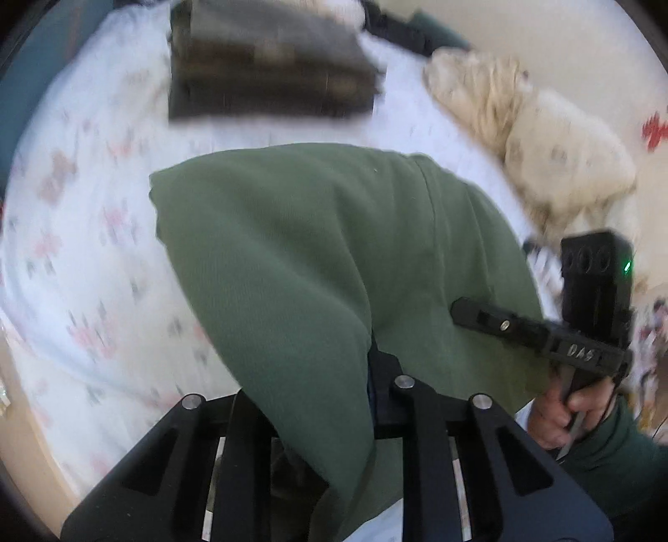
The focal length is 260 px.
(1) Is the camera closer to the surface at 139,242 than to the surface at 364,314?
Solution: No.
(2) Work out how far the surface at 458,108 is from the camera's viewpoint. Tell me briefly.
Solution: Around 0.536 m.
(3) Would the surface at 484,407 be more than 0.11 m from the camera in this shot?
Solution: No.
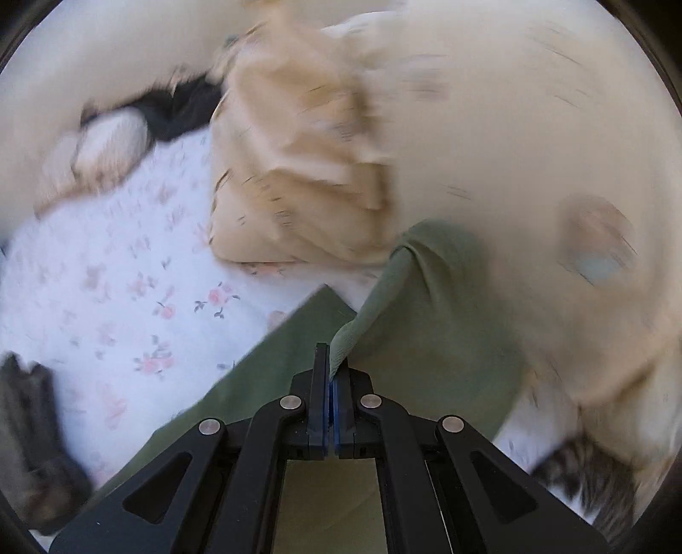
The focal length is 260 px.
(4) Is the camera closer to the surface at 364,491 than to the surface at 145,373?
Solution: Yes.
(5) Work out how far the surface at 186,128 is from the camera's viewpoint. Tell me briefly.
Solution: Around 0.529 m.
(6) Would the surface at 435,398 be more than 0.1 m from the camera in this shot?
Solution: Yes.
